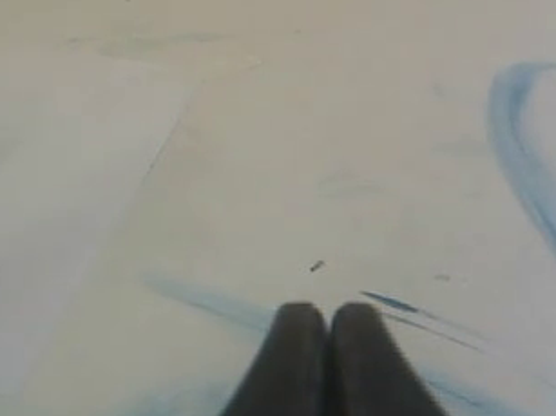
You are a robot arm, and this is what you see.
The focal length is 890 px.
In camera coordinates, the point at x=551, y=255 has a depth of 365 mm.
In camera coordinates, the point at x=292, y=64 has a depth of 480 mm.
In camera coordinates, the point at x=346, y=342 has a depth of 105 mm.
In camera coordinates, the point at x=28, y=286 has a depth of 354 mm.
